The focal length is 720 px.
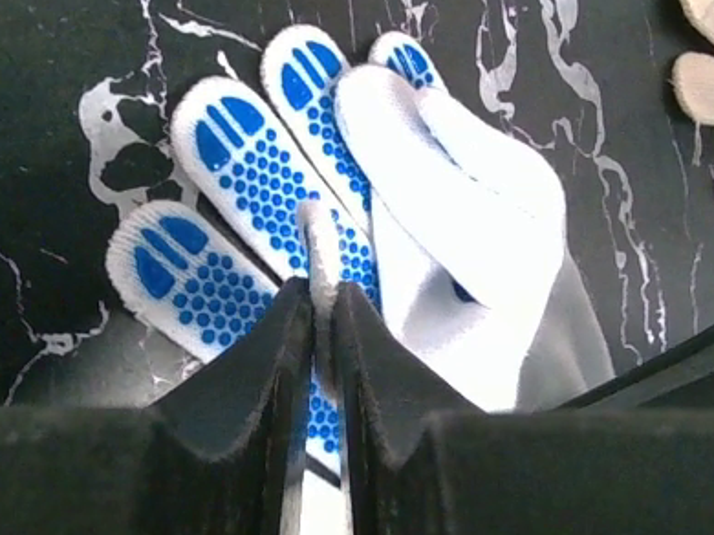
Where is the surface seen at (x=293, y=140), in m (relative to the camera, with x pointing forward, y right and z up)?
(0.186, -0.017, 0.033)

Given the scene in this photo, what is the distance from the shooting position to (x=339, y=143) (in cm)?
19.3

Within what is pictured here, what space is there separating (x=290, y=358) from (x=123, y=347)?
0.079 m

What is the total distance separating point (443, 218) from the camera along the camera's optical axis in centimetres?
19.5

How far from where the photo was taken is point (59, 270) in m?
0.157

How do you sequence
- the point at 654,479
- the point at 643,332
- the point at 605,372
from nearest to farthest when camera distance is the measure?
1. the point at 654,479
2. the point at 605,372
3. the point at 643,332

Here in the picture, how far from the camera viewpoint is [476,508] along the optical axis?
0.033 meters

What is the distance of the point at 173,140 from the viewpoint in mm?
169

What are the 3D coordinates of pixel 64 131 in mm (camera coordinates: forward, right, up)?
(155, -65, 30)

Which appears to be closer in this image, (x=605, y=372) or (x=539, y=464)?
(x=539, y=464)

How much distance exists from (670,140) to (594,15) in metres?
0.069

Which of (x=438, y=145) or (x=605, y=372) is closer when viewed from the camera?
(x=438, y=145)

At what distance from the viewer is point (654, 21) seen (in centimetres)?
29.3

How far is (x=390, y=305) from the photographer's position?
0.644ft

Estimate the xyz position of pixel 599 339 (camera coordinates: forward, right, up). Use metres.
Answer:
(0.268, 0.088, -0.026)

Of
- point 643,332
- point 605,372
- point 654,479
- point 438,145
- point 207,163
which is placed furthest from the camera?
point 643,332

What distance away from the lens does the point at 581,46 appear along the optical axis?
264 millimetres

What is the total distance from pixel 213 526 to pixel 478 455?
1.03 inches

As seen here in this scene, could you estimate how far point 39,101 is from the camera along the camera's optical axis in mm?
152

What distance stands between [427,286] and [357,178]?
0.115 ft

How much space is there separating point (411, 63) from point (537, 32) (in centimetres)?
6.6

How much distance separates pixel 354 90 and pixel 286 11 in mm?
29
